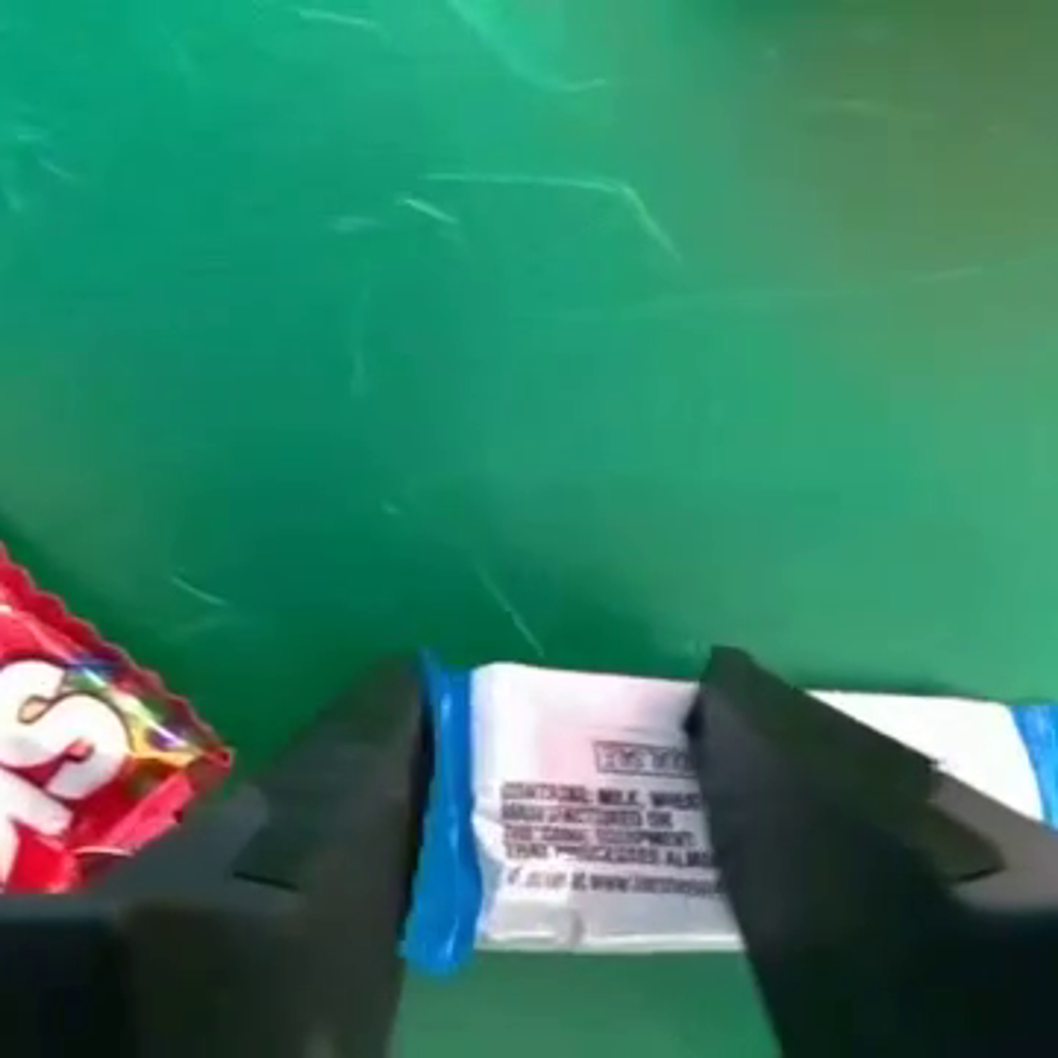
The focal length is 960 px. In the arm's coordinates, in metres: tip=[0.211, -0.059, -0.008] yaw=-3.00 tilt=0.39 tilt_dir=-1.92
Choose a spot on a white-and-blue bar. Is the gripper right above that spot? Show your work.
White-and-blue bar: pixel (606, 794)
Where the gripper would land: (571, 692)
Error right in the image ~ 0.001 m
Error up in the image ~ -0.008 m
Image right, in the arm's axes = (cos(yaw), sin(yaw)) = (cos(-3.00), sin(-3.00)) = (-0.990, -0.141)
Image up, in the arm's axes = (-sin(yaw), cos(yaw)) = (0.141, -0.990)
Move = error right * image right + error up * image up = 0.001 * (-0.990, -0.141) + (-0.008) * (0.141, -0.990) = (-0.002, 0.008) m
Target = tip + move = (0.211, -0.059) + (-0.002, 0.008) = (0.209, -0.051) m
Length of the move = sqrt((-0.002)**2 + 0.008**2) = 0.008 m
Lined up (within 0.02 m)? 0.008 < 0.02, so yes
